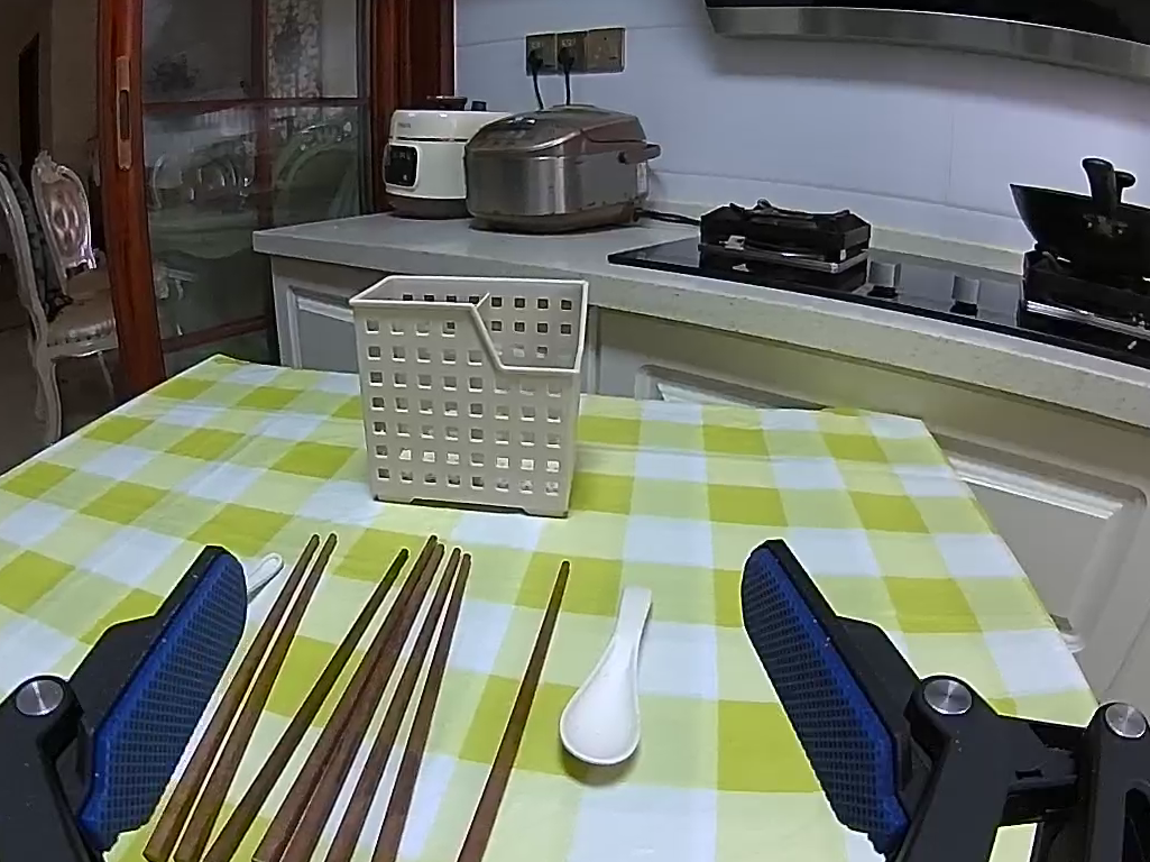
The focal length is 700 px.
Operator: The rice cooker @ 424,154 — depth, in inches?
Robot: Maybe 52.1 in.
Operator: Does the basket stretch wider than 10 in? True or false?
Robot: false
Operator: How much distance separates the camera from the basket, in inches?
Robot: Looks like 17.5 in.
